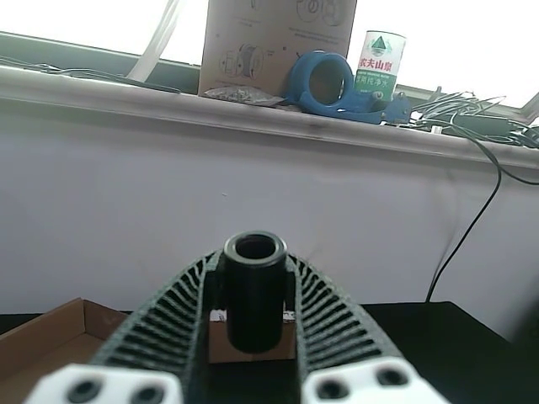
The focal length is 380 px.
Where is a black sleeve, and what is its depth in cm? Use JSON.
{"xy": [254, 312], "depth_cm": 12.5}
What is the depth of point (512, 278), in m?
0.69
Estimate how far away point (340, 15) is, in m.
0.52
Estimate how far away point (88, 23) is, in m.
0.57
